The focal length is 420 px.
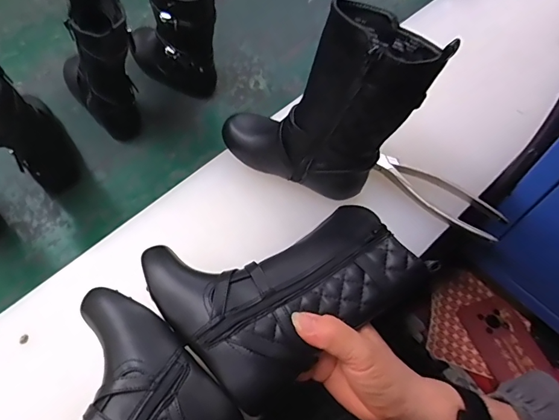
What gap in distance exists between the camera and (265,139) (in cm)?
44.5

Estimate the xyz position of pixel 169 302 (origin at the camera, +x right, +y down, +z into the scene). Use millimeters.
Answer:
(-94, 78, 349)

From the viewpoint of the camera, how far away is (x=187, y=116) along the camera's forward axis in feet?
1.960

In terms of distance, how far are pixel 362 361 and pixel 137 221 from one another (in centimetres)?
29.0

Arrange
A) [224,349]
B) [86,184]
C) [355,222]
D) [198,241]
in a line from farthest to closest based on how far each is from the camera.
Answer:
[86,184] > [198,241] > [355,222] > [224,349]

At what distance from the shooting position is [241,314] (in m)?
0.339

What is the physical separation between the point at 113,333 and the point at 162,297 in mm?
48

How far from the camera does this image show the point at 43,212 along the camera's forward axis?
0.504 meters

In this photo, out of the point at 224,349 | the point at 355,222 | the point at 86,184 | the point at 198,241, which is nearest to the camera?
the point at 224,349

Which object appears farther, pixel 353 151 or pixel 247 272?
pixel 353 151

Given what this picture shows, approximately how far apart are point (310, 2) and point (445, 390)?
2.145 ft

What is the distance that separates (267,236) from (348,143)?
145 mm

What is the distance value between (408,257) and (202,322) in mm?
176

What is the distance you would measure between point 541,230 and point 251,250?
1.241 feet

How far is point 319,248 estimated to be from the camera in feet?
1.218

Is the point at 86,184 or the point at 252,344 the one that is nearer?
the point at 252,344

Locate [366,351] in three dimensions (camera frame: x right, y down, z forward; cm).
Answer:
(6.4, 10.6, 32.8)

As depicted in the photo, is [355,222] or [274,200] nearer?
[355,222]

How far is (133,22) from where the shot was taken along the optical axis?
72.6 centimetres

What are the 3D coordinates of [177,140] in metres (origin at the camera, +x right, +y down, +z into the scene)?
(-0.144, -0.098, 0.573)

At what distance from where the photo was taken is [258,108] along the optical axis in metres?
0.603

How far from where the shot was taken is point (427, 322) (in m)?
0.690

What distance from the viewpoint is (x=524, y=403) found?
1.224 feet
